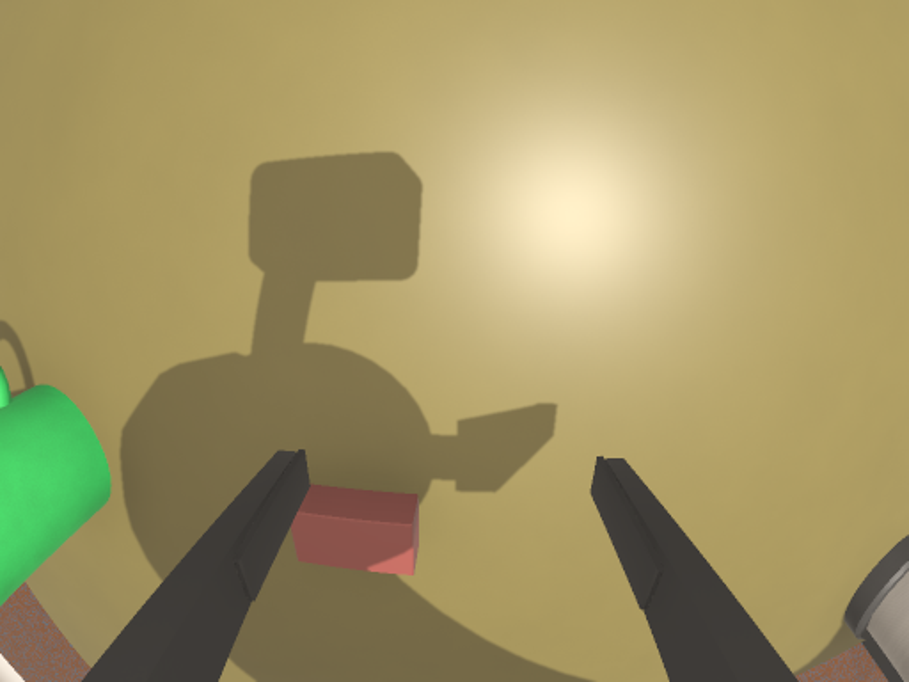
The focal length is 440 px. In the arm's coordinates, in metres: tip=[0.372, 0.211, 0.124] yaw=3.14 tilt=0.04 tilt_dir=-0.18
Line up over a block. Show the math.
Block: pixel (357, 530)
Spot straight below the gripper: (456, 406)
Error right in the picture ~ -0.032 m
Error up in the picture ~ -0.040 m
Picture right, in the arm's axes = (cos(yaw), sin(yaw)) = (cos(3.14), sin(3.14)) = (-1.000, 0.002)
Picture up, in the arm's axes = (-sin(yaw), cos(yaw)) = (-0.002, -1.000)
Move = error right * picture right + error up * picture up = -0.032 * (-1.000, 0.002) + (-0.040) * (-0.002, -1.000) = (0.032, 0.040) m
New position = tip + move = (0.372, 0.211) + (0.032, 0.040) = (0.404, 0.251) m
Distance to move = sqrt(0.032**2 + 0.040**2) = 0.051 m
Lined up before moving (within 0.02 m)? 0.051 >= 0.02, so no
